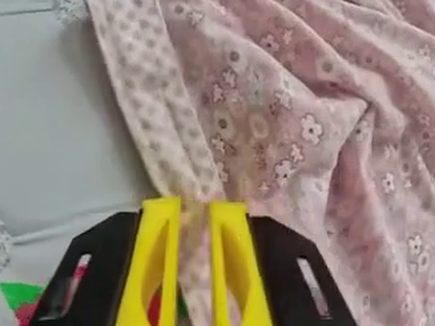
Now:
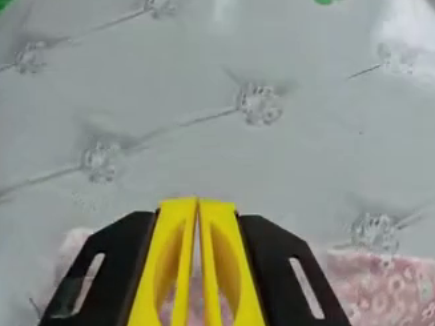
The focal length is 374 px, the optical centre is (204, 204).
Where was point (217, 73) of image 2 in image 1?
out of view
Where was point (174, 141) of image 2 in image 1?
out of view
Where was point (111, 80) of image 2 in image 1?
out of view
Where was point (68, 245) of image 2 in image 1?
out of view
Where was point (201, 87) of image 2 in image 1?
out of view
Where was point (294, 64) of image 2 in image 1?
out of view
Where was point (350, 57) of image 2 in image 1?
out of view
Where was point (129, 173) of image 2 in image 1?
out of view
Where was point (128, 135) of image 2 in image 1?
out of view
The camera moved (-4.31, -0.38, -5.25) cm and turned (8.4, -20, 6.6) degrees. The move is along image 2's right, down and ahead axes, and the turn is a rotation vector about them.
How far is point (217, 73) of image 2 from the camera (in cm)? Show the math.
Match in image 1: out of view, so can't triangulate
Depth ≈ 26.1 cm
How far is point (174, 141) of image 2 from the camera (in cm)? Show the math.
Match in image 1: out of view, so can't triangulate
Depth ≈ 25.3 cm
